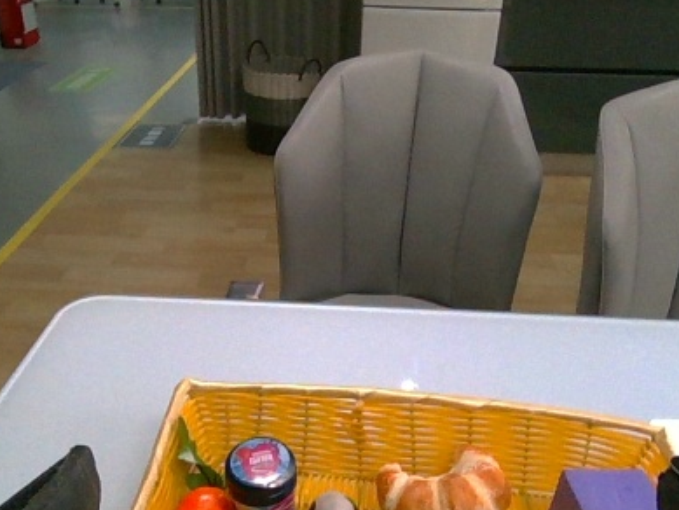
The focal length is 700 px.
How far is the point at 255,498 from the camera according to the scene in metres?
0.432

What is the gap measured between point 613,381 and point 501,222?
0.373 metres

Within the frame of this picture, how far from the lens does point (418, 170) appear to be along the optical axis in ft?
3.518

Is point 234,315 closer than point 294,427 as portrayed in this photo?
No

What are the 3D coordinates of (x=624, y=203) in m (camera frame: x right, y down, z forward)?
(0.390, -0.069, 0.986)

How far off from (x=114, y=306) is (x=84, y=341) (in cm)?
8.2

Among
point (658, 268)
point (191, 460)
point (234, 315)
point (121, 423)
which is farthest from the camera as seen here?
point (658, 268)

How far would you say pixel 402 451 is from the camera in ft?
1.793

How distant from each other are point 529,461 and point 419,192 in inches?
23.33

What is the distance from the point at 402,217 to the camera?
109.6 centimetres

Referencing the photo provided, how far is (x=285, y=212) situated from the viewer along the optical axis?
104.7cm

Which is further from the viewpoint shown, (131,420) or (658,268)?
(658,268)

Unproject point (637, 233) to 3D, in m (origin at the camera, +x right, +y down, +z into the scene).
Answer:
(0.419, -0.029, 1.004)

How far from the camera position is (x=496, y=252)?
1.047 m

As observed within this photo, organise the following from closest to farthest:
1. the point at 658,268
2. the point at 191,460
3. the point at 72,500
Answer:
the point at 72,500 < the point at 191,460 < the point at 658,268

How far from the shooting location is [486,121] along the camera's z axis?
3.412 feet

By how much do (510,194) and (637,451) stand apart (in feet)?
1.772

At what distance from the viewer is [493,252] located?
3.439ft

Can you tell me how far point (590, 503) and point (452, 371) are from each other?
0.275 m

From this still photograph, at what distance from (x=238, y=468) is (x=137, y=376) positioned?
0.295m

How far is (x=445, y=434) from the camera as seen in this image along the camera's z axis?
54.5 cm

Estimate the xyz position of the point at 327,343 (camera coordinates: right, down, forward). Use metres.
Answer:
(-0.014, 0.098, 0.766)
